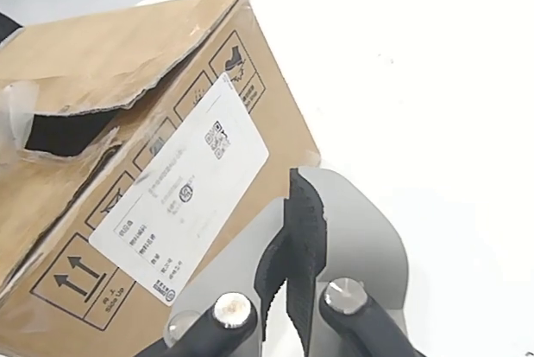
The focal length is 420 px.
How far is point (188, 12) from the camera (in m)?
0.26
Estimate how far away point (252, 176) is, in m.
0.29
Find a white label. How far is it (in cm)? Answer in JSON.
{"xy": [181, 202], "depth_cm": 24.5}
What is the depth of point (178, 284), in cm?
25.4
